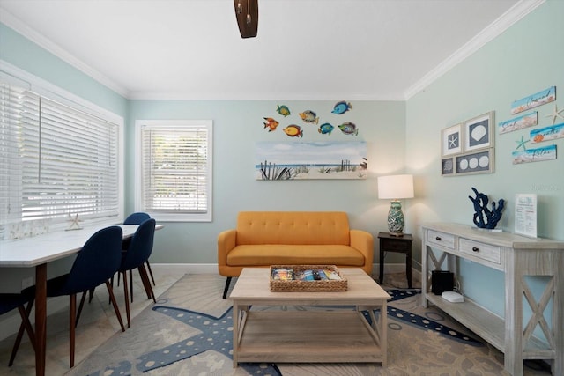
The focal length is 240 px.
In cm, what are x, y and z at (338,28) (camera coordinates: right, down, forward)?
(49, -139, 211)

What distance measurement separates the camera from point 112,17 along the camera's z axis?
1987 millimetres

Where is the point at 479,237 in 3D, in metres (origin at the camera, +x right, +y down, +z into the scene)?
(1.41, 0.35, 1.73)

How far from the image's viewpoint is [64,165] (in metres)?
2.55

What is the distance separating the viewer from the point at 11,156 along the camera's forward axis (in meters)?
2.03

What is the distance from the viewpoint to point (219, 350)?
5.86ft

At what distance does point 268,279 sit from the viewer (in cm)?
196

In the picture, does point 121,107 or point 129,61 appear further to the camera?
point 121,107

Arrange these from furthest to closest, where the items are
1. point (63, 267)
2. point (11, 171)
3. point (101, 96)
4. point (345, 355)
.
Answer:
point (101, 96)
point (63, 267)
point (11, 171)
point (345, 355)

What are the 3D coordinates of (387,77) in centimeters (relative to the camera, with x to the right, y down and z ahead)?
(132, -138, 304)

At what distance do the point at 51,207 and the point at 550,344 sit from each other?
412 centimetres

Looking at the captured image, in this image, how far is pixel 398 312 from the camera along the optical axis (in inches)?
91.4

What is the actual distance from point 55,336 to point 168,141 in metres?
2.45

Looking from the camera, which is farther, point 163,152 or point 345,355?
point 163,152

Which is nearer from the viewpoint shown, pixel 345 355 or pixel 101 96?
pixel 345 355

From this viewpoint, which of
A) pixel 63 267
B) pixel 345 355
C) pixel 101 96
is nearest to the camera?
pixel 345 355

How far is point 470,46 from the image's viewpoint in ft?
7.59

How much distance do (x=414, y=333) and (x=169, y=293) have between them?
8.17 feet

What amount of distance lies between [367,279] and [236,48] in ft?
8.02

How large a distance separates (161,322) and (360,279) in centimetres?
178

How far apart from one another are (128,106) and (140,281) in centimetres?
244

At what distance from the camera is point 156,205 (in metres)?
3.51

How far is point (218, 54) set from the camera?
251 cm
